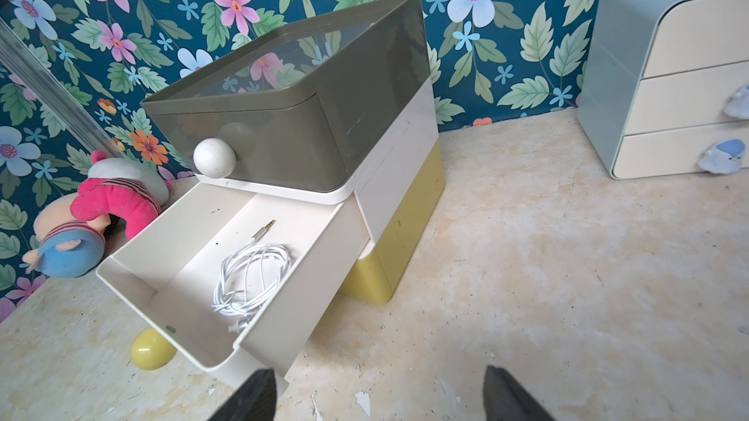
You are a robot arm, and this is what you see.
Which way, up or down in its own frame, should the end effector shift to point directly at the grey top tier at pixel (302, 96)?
For pointing at the grey top tier at pixel (302, 96), the required vertical shift in the gripper frame is up.
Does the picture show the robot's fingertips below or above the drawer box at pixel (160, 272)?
In the picture, the robot's fingertips are below the drawer box at pixel (160, 272).
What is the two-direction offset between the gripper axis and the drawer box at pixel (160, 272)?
The alignment correction needed for the drawer box at pixel (160, 272) in the tool frame is 21.6cm to the left and 8.5cm down.
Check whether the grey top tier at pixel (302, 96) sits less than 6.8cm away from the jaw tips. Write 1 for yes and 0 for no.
0
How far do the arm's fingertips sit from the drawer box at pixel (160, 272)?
Measured at the fingertips, my distance to the drawer box at pixel (160, 272) is 28.9cm.
